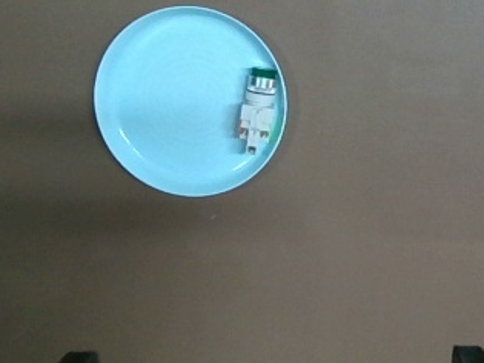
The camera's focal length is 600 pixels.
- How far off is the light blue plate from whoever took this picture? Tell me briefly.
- Maybe 57.8 centimetres.
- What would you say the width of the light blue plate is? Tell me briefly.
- Best guess: 18.6 centimetres.
